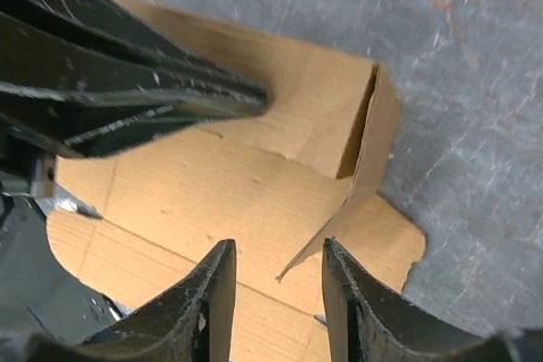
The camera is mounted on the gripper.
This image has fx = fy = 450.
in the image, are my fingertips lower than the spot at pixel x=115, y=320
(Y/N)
N.
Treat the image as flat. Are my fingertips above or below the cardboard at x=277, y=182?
Below.
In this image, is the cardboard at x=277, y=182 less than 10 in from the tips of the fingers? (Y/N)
Y.
